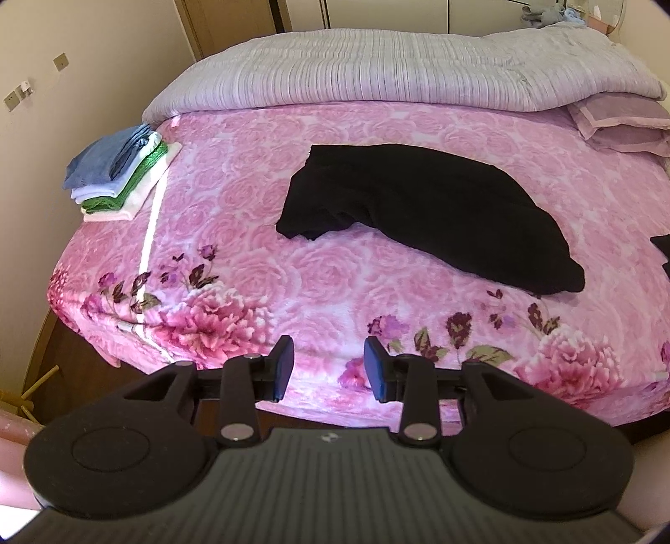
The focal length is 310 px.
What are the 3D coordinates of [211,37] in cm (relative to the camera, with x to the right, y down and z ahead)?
(-93.6, -183.2, 184.7)

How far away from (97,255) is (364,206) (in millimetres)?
677

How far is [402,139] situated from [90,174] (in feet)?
2.71

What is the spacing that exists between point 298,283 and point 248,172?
38.0 cm

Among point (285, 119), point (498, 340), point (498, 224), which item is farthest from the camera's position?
point (285, 119)

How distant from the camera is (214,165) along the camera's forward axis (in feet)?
2.63

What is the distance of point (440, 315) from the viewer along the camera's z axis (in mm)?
471

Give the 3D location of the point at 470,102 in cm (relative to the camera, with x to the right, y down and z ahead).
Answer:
(43.0, -50.8, 79.4)

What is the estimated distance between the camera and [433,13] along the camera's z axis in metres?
1.53

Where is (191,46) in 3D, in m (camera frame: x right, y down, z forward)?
(-1.136, -1.836, 1.920)

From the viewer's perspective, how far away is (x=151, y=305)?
1.778 feet

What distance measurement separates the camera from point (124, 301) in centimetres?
55.4

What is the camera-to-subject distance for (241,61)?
0.95 m

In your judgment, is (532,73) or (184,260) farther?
(532,73)

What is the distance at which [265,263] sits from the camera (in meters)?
0.57

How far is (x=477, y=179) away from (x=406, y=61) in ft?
1.67

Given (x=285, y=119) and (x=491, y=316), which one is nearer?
(x=491, y=316)

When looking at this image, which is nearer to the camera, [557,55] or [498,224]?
[498,224]

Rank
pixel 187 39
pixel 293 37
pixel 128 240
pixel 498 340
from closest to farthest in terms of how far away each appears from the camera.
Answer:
pixel 498 340
pixel 128 240
pixel 293 37
pixel 187 39

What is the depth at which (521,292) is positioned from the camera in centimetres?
46.9

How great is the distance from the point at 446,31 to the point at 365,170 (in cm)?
188.6

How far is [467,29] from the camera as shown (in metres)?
1.56

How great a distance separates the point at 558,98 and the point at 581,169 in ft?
0.86
